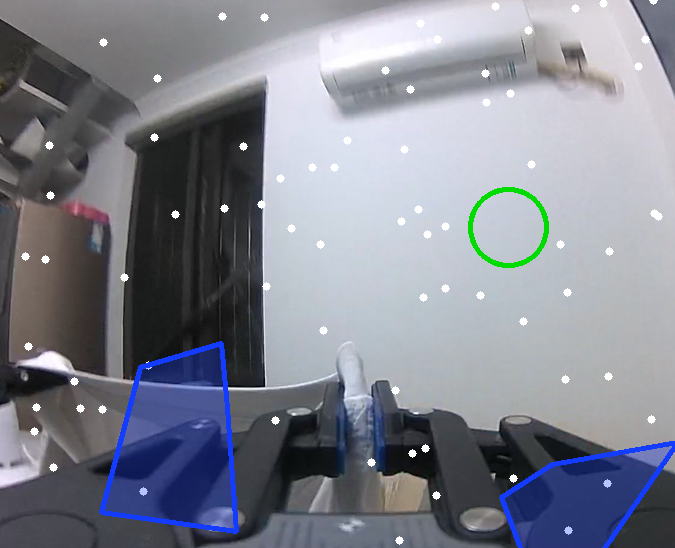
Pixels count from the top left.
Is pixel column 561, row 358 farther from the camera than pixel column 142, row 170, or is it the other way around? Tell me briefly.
Pixel column 142, row 170 sits farther back.

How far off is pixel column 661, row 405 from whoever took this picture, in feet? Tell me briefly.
Roughly 3.7 feet.

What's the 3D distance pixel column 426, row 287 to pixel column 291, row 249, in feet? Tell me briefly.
Approximately 1.8 feet.

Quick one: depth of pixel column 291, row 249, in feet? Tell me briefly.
Its depth is about 5.7 feet.

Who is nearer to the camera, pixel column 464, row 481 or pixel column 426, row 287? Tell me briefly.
Pixel column 464, row 481 is the nearer one.

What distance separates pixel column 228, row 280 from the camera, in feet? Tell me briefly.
6.3 feet, roughly.

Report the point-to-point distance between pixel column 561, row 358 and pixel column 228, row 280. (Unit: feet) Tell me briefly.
About 4.5 feet.

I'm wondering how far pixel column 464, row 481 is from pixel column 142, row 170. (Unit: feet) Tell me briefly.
Best guess: 8.4 feet.

